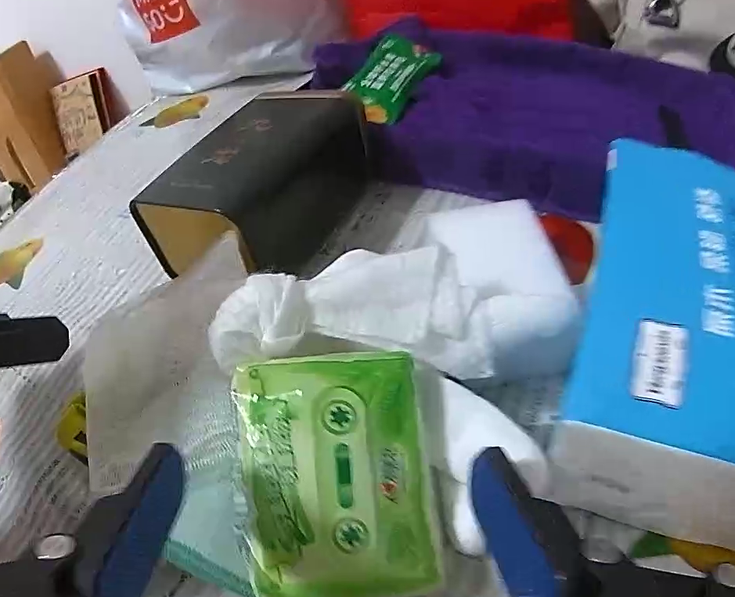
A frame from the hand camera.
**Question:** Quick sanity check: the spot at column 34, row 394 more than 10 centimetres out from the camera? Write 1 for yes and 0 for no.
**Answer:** 1

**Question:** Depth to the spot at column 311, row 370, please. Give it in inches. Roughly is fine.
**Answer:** about 5 inches

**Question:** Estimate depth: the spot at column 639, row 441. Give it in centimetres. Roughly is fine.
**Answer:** about 11 centimetres

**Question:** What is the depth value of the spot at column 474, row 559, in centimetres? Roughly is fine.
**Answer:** about 14 centimetres

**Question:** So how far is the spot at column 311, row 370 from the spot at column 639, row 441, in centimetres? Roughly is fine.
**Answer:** about 9 centimetres

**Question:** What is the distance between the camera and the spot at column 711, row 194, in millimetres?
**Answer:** about 157 millimetres

